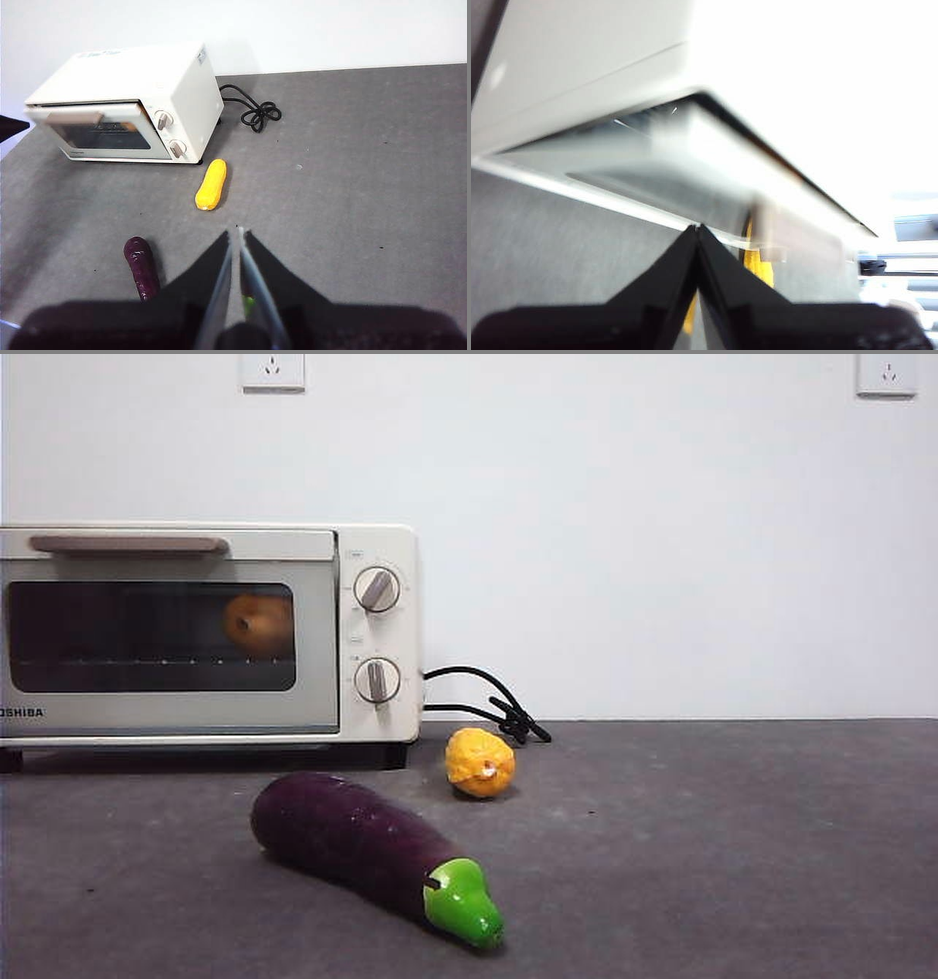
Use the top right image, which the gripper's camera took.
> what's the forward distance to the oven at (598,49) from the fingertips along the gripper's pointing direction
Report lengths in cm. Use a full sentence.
Only counting the approach direction, the oven at (598,49) is forward of the fingertip plane by 4.9 cm.
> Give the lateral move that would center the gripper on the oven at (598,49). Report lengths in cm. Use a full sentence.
In the left-right direction, the oven at (598,49) is displaced from the claw by 4.2 cm left.
